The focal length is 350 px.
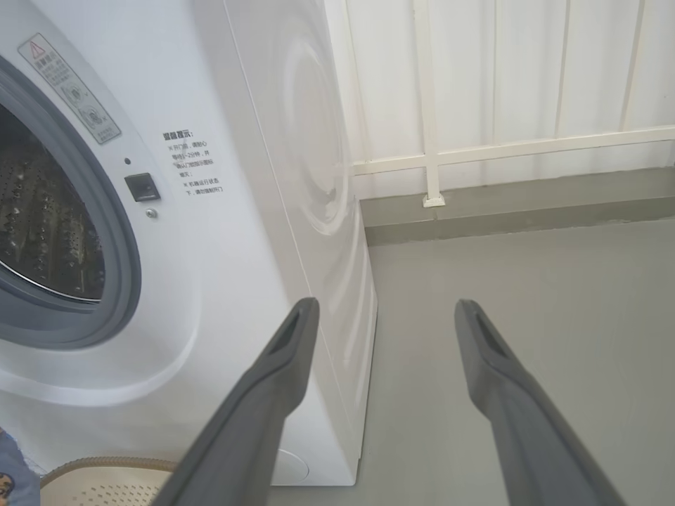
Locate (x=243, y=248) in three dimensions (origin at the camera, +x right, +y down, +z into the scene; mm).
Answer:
(-76, -3, 293)

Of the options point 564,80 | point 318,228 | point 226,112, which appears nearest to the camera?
point 226,112

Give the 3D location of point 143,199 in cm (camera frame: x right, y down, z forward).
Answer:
(-15.9, -4.4, 30.7)

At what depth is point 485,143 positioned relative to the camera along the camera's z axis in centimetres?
112.0

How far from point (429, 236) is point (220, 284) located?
2.885 ft

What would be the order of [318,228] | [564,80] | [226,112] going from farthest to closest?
[564,80]
[318,228]
[226,112]

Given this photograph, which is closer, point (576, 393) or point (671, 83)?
point (576, 393)

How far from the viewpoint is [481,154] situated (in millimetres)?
1070

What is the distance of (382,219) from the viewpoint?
1146mm

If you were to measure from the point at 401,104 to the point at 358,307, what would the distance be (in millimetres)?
785

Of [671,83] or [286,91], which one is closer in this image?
[286,91]

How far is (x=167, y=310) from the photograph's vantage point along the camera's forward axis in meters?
0.37

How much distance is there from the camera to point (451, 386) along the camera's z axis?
595 mm

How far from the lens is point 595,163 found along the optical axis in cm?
114.9

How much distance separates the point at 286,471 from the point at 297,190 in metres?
0.38

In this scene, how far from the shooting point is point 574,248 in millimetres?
895

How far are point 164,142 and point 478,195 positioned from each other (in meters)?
1.12

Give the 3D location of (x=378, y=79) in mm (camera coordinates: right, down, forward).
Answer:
(128, -537, 1107)

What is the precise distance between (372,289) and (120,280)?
1.716 feet

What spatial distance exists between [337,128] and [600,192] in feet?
3.06

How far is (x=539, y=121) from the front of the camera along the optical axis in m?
1.05

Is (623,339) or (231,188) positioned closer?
(231,188)

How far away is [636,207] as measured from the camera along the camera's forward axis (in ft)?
3.05
